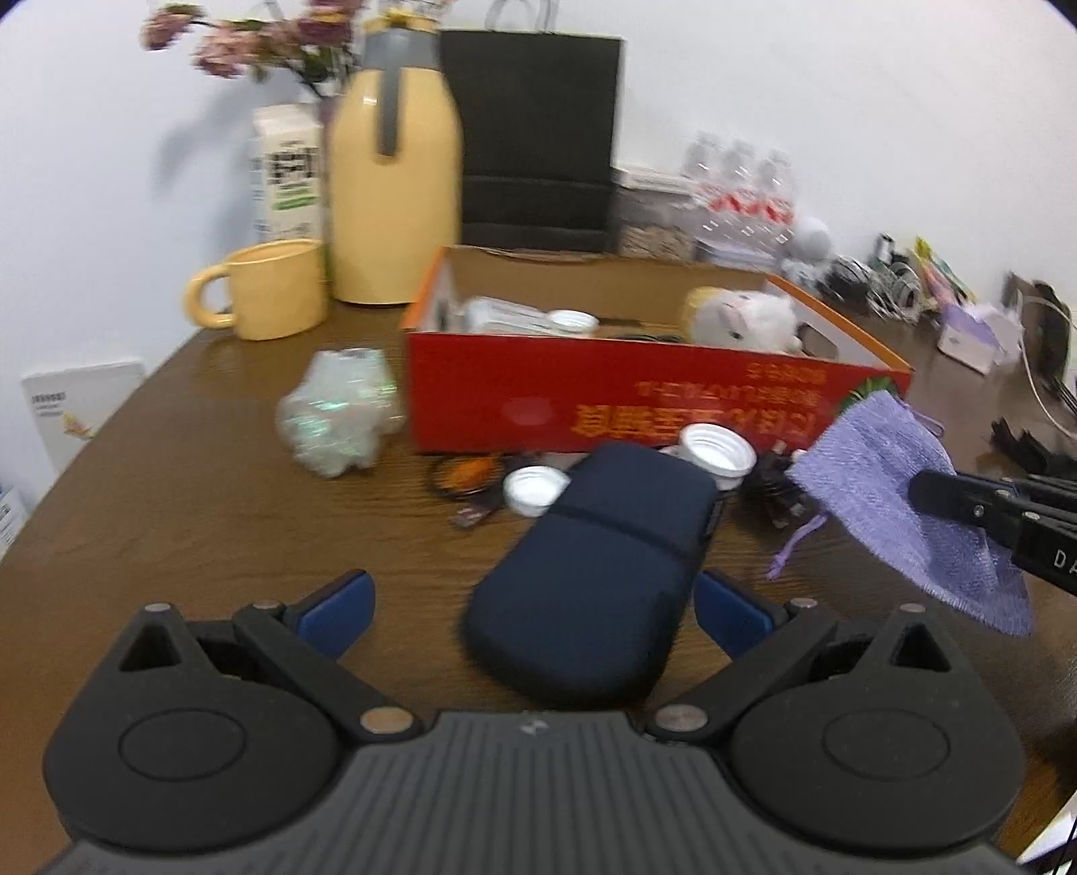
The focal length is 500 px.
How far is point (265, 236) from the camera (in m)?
0.503
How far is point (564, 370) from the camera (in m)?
0.248
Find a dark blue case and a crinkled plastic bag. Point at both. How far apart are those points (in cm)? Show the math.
Dark blue case: at (598, 573), depth ≈ 18.0 cm
Crinkled plastic bag: at (339, 418), depth ≈ 22.6 cm
Offset in the image plane ≈ 13.1 cm
Depth offset = 22.6 − 18.0 = 4.6 cm
Straight-line distance = √(offset in the image plane² + depth offset²) = √(13.1² + 4.6²) = 13.9 cm
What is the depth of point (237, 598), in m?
0.184
